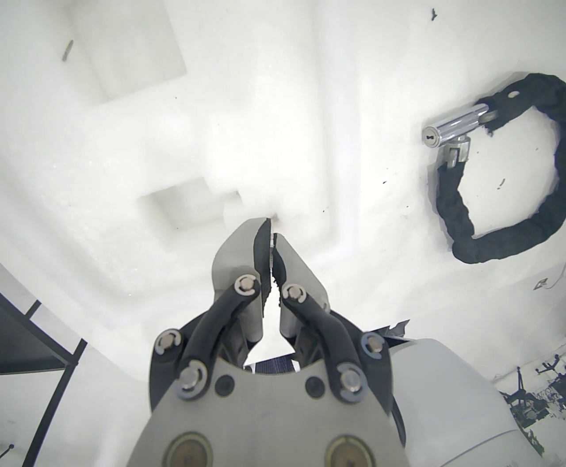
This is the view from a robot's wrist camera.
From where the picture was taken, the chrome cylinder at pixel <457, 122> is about 146 mm away.
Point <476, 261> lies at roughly 220 mm from the camera.
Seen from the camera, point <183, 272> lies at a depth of 194 mm.
